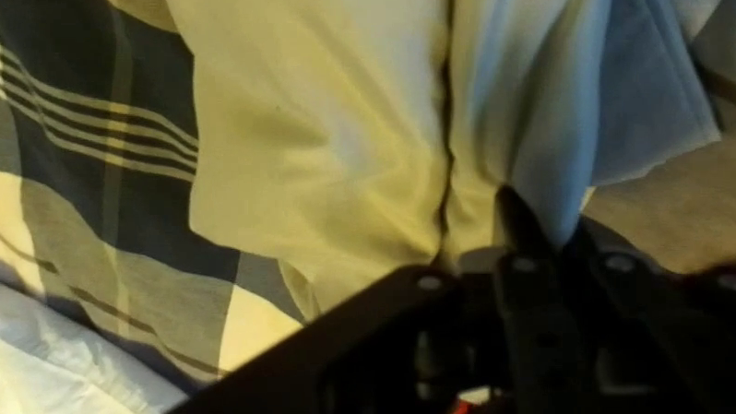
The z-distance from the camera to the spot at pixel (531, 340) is 4 inches.
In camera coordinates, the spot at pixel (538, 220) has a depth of 6 inches.
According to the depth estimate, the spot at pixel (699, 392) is 3 inches from the camera.
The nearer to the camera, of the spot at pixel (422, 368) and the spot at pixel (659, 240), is the spot at pixel (422, 368).
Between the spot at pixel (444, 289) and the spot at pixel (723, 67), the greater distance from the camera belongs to the spot at pixel (723, 67).
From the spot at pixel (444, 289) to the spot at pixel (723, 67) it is 6 inches.
